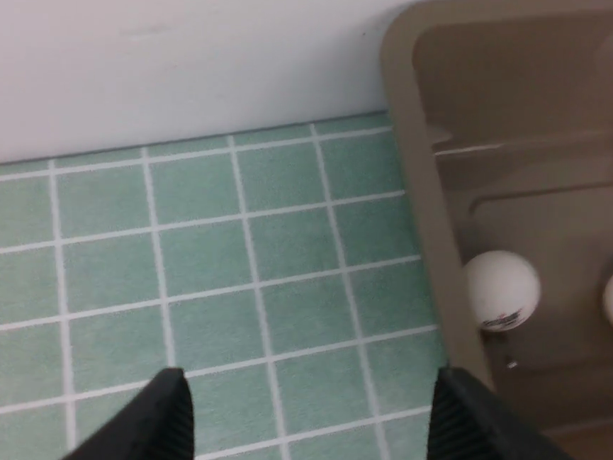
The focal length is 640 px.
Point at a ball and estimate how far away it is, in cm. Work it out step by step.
Location: (504, 280)
Opposite edges: (498, 251), (510, 329)
Size in the image = √((510 - 498)² + (329 - 251)²) = 79 px
Actual size ≈ 4.0 cm
Distance from the camera = focal length · actual size / size in the image = 640 · 4.0 / 79 = 32.4 cm
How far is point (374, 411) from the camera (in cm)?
32.2
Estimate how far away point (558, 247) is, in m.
0.368
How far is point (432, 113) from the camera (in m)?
0.349
